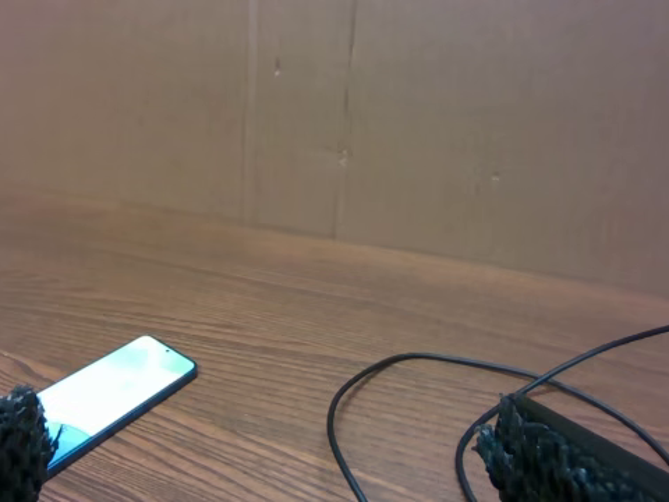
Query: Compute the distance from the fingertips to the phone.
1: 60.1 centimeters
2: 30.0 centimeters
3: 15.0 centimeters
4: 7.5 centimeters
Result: 2
